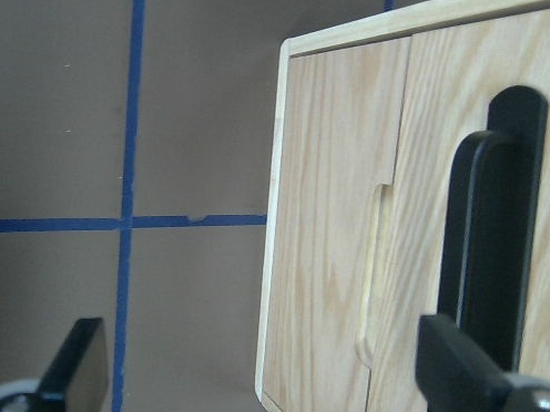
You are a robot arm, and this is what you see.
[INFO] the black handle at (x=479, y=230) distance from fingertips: 13.3 cm.
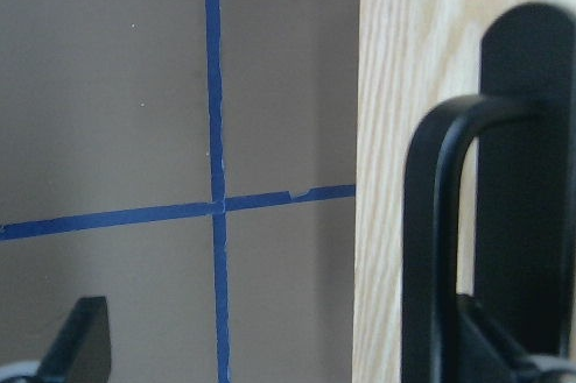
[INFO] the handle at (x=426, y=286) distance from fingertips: 4.7 cm.
